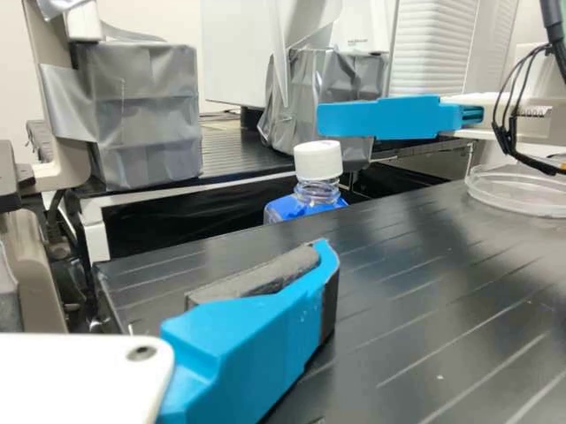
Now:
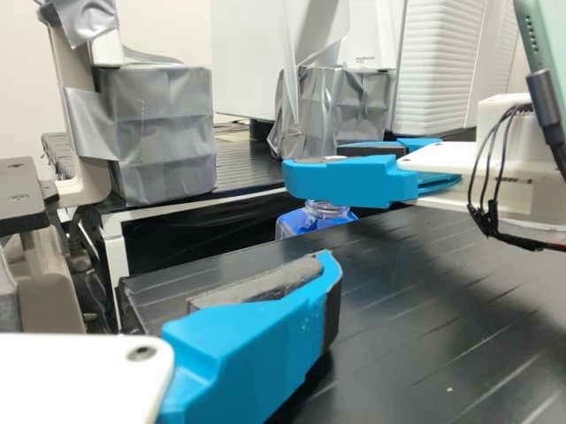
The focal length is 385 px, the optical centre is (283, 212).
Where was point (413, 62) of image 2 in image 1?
[407, 45]
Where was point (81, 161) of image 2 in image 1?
[59, 142]
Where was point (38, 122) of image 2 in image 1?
[24, 109]
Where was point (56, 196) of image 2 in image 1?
[32, 179]
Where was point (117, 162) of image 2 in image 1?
[96, 143]
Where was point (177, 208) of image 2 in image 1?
[161, 194]
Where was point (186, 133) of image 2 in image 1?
[169, 115]
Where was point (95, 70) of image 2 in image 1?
[72, 46]
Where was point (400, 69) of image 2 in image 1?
[393, 52]
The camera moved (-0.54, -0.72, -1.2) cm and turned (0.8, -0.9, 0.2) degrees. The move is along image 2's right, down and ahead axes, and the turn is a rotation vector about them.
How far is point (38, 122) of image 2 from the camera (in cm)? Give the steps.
In image 1: (24, 109)
Lens distortion: small
Without the rotation = (24, 109) rotated by (-0.8, 0.9, -0.2) degrees = (33, 117)
Shift in x = 33 - 38 = -5 px, too small to triangulate
Depth by eye ~ 91.4 cm
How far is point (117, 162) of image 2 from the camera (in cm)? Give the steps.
In image 1: (96, 143)
Lens distortion: small
Without the rotation = (96, 143) rotated by (-0.8, 0.9, -0.2) degrees = (104, 150)
Shift in x = 104 - 117 = -13 px
Pixels from centre = 104 - 283 = -179 px
Depth = (focal length * move right - pixels from centre * move ahead) / shift = (385 * (-0.54) - (-179) * (-1.2)) / (-13) = (-207.9 - 214.8) / (-13) = -422.7 / (-13) = 32.5 cm
